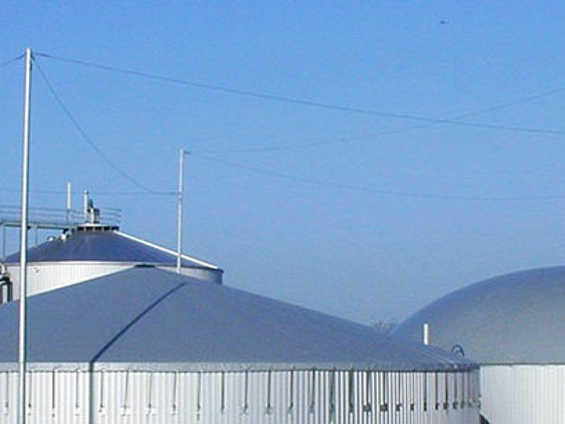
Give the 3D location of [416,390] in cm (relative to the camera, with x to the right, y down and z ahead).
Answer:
(316, 421, 3229)

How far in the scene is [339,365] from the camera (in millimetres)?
30697

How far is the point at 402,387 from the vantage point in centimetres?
3187

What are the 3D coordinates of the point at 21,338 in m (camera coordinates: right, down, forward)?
(-4.90, 2.39, 25.95)

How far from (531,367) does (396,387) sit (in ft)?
39.1

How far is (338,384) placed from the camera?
3054cm

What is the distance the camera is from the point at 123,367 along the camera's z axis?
1151 inches

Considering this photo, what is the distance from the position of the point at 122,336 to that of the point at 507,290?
64.8 ft

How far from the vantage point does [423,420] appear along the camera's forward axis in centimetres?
3242

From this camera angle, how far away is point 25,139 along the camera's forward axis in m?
26.7

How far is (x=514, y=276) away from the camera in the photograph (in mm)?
49171

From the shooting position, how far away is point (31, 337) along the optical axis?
3169 centimetres

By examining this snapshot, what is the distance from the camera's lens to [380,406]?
102 feet

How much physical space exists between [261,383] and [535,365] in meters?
15.2

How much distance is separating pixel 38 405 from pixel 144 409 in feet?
7.61

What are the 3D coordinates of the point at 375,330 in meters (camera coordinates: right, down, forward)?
(2.42, 3.06, 35.47)
